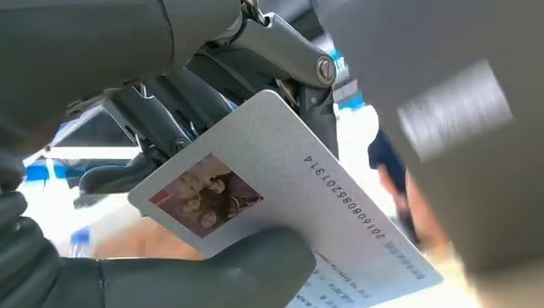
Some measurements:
How far away does the surface at (473, 227) sit from the point where this was shot?
0.270 m.
What distance separates the surface at (501, 172) from the camera?
0.248 m.
The surface at (501, 172) from the surface at (520, 198), distance?
0.023 m.
